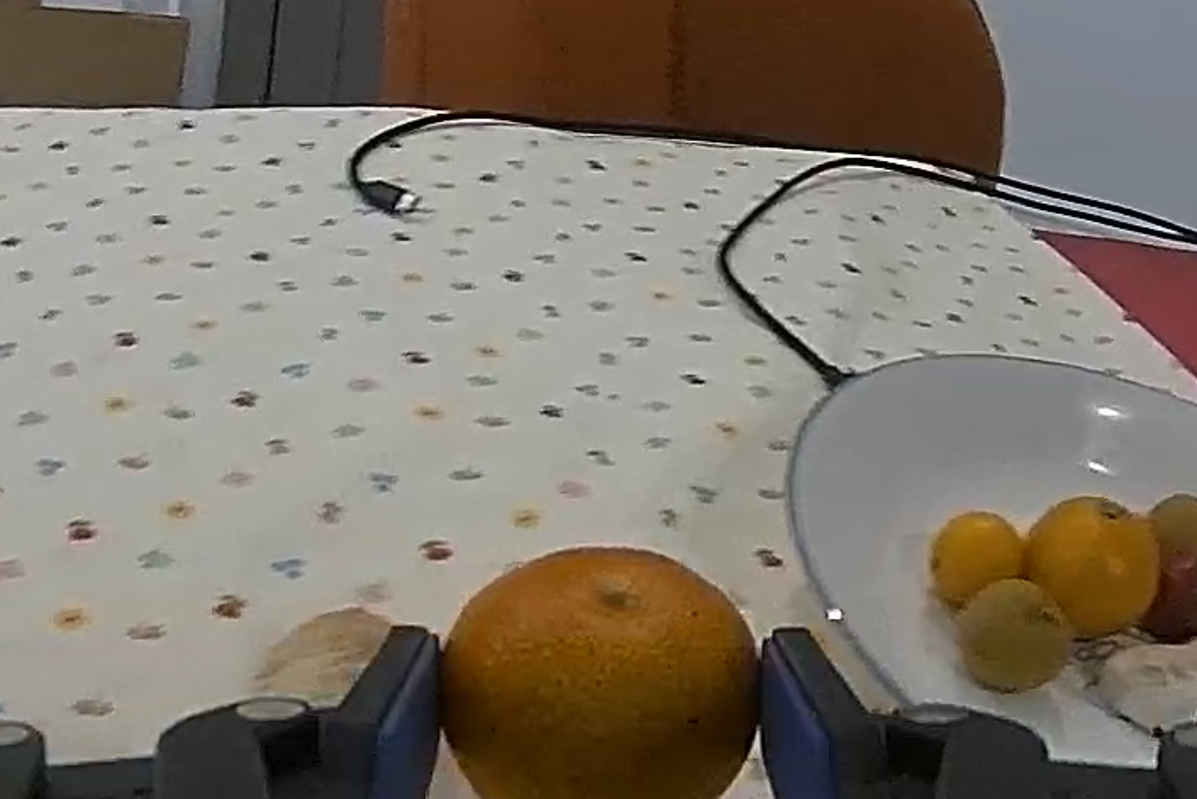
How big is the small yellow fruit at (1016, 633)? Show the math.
True size ≈ 2.6 cm
Edge pixels: (964, 668), (1055, 607)
Apparent size = √((1055 − 964)² + (668 − 607)²) = 110 px
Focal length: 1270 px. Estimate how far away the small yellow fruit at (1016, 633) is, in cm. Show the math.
Distance = focal length × true size / apparent size = 1270 × 2.6 / 110 = 30.0 cm
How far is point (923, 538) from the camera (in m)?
0.334
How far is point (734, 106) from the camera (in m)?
0.800
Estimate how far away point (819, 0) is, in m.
0.803
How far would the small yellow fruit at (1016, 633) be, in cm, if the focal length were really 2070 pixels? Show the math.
Distance = focal length × true size / apparent size = 2070 × 2.6 / 110 = 48.9 cm
